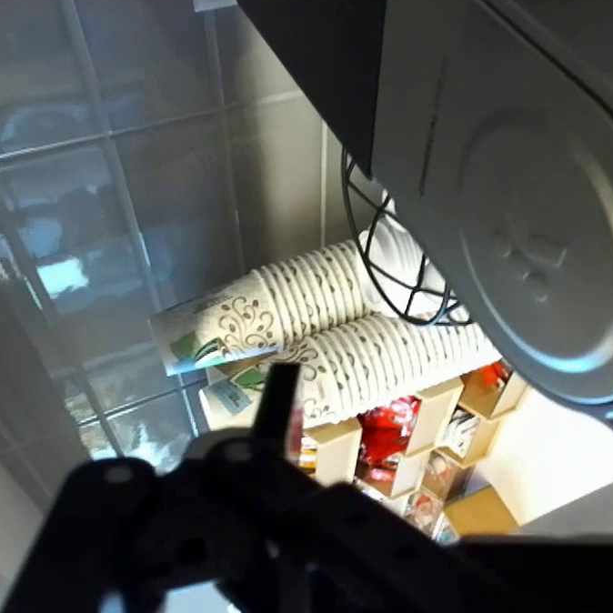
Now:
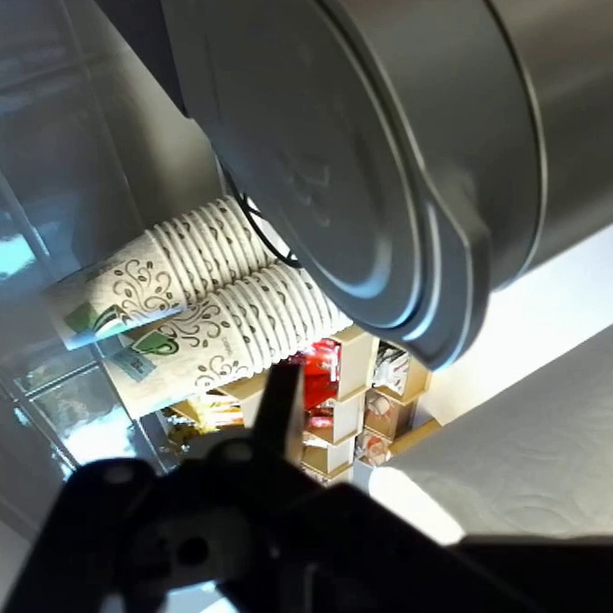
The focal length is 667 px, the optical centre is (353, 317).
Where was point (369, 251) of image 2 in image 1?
[596, 331]
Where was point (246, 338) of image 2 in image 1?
[340, 385]
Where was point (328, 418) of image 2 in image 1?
[389, 472]
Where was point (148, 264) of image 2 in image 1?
[254, 302]
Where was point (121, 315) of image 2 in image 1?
[222, 348]
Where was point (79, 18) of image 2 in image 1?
[227, 70]
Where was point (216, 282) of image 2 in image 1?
[313, 327]
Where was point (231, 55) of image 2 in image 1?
[464, 135]
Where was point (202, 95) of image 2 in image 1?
[403, 163]
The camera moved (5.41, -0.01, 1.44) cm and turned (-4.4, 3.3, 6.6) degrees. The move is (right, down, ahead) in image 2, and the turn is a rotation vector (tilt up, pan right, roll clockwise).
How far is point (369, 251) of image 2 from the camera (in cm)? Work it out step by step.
In image 1: (596, 331)
Lens distortion: small
Without the rotation = (596, 331) rotated by (4.4, -3.3, -6.6) degrees = (551, 255)
Shift in x = 551 − 369 = 182 px
Pixels from centre = 551 − 353 = 198 px
Depth = (focal length × move right − pixels from centre × move ahead) ÷ shift = (667 × 5.41 − 198 × 1.44) ÷ 182 = (3608.47 − 285.12) ÷ 182 = 3323.35 ÷ 182 = 18.3 cm
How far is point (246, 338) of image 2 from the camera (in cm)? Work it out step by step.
In image 1: (340, 385)
Lens distortion: small
Without the rotation = (340, 385) rotated by (4.4, -3.3, -6.6) degrees = (307, 337)
Shift in x = 307 − 246 = 61 px
Pixels from centre = 307 − 353 = -46 px
Depth = (focal length × move right − pixels from centre × move ahead) ÷ shift = (667 × 5.41 − (-46) × 1.44) ÷ 61 = (3608.47 − (-66.24)) ÷ 61 = 3674.71 ÷ 61 = 60.2 cm
